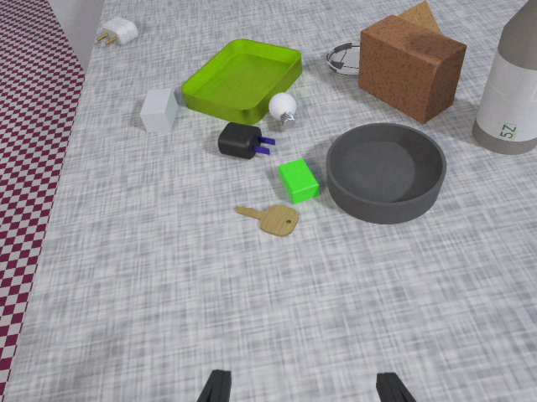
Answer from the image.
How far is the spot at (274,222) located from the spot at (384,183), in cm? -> 9cm
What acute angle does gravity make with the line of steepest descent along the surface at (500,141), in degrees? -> 1°
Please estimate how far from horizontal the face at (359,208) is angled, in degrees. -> 87°
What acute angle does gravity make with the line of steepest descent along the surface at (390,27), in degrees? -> 90°
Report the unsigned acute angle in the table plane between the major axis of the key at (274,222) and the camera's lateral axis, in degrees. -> 25°
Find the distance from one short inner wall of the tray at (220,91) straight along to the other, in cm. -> 11cm
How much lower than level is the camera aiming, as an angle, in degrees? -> 49°
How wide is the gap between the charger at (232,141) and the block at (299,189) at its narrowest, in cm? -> 2cm
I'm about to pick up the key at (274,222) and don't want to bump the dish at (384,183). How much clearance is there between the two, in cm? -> 3cm
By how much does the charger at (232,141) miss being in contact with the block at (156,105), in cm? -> 7cm
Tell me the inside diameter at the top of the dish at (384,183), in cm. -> 8cm
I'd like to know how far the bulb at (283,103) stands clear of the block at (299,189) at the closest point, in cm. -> 5cm
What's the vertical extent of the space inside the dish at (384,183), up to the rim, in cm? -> 2cm
